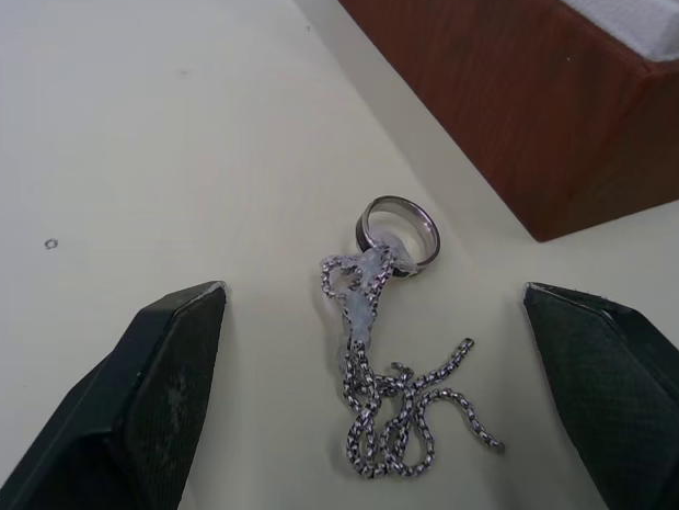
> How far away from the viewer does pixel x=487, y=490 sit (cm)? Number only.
8.1
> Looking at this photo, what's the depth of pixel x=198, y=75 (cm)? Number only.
15.4
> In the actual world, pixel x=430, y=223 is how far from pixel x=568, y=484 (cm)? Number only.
6.5
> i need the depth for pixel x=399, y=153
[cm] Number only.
13.6
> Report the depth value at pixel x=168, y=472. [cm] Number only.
6.9
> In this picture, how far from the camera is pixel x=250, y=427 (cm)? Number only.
8.5
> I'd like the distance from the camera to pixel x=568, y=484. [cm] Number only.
8.1
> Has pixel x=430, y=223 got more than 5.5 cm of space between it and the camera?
Yes
